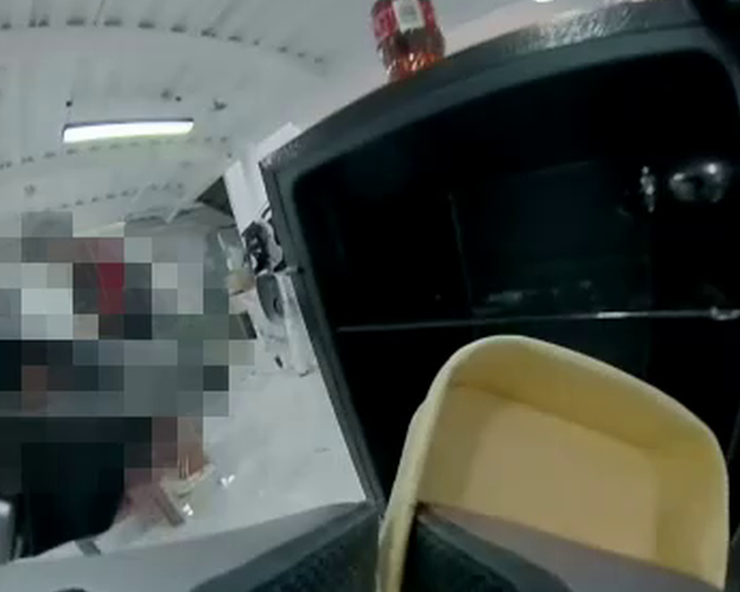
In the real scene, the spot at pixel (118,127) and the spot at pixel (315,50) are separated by 1.74 m, point to point.
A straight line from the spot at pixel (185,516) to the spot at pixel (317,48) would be 3.48 m long.
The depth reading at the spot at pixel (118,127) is 2.11 m.
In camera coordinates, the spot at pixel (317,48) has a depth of 2.55 m.
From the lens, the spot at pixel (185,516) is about 1.14 m away.
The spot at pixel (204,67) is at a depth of 2.28 m.
